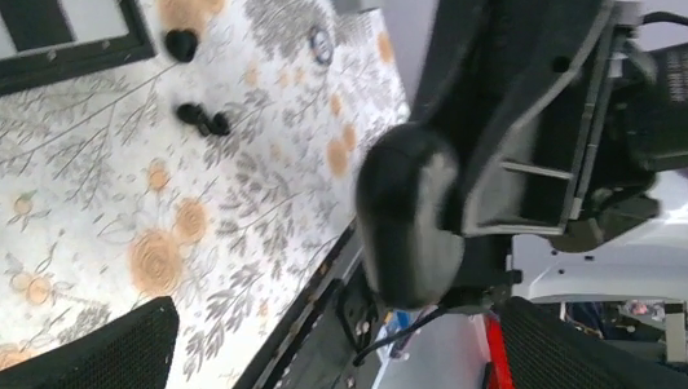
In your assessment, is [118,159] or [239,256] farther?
[239,256]

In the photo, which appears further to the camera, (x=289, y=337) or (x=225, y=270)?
(x=289, y=337)

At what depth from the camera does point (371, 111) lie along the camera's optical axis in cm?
65.2

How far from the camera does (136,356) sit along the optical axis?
0.383ft

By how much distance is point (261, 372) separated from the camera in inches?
16.29

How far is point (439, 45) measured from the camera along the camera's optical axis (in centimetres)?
22.6

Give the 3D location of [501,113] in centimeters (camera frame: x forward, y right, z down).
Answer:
(19.1, 5.4, -2.8)

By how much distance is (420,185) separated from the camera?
0.15m

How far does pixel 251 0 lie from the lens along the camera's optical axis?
1.522ft

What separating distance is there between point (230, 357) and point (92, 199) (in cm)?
14.9

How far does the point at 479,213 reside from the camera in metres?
0.18

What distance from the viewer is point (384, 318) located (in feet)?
1.94

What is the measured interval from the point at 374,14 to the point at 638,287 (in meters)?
0.43

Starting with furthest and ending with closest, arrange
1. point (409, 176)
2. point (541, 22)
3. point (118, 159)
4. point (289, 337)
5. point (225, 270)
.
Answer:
point (289, 337) → point (225, 270) → point (118, 159) → point (541, 22) → point (409, 176)

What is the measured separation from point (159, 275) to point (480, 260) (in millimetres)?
290

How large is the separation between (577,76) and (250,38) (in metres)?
0.30

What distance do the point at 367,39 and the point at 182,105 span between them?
13.64 inches

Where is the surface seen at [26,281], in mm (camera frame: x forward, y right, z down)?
(264, -152, 42)

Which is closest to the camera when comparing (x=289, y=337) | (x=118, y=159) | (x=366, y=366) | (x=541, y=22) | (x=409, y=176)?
(x=409, y=176)

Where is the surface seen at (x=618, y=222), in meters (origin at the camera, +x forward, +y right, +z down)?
(0.346, 0.173, 0.018)

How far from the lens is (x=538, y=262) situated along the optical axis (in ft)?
1.64

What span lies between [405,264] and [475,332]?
80.1 cm

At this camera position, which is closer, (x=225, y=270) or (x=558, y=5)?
(x=558, y=5)
